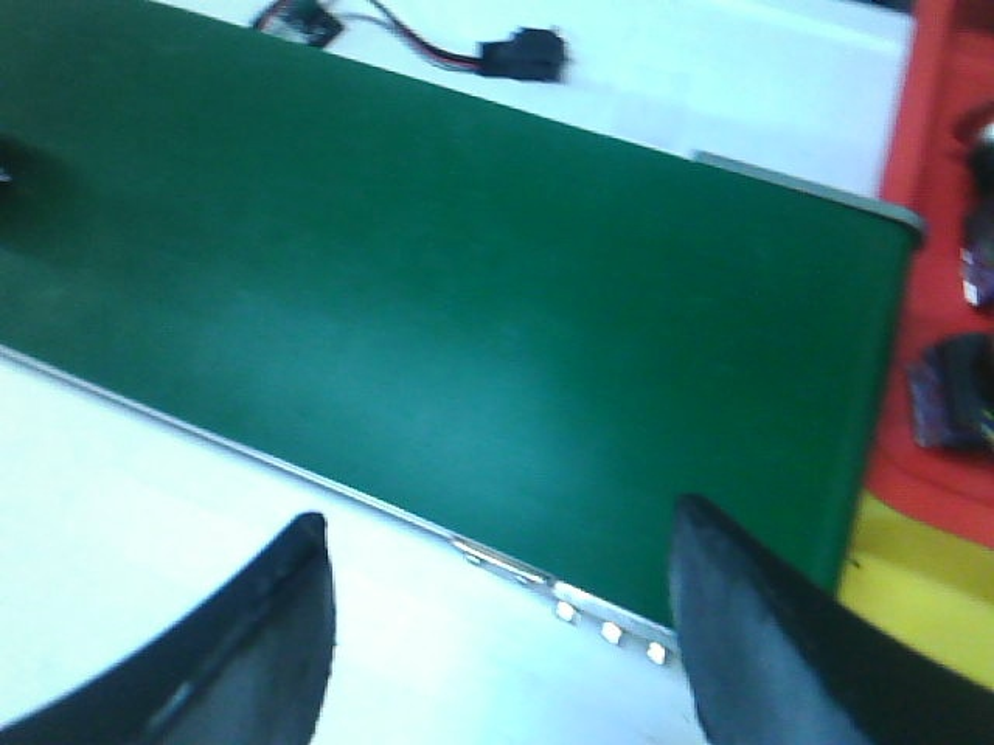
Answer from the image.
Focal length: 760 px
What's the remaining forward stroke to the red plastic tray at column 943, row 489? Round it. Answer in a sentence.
Ignoring sideways offset, the red plastic tray at column 943, row 489 is ahead of the fingertips along the approach axis by 0.14 m.
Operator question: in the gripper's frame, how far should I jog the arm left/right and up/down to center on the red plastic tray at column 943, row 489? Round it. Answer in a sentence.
In the gripper frame, pointing the fingers straight at the red plastic tray at column 943, row 489 calls for a shift of 0.15 m right and 0.07 m down.
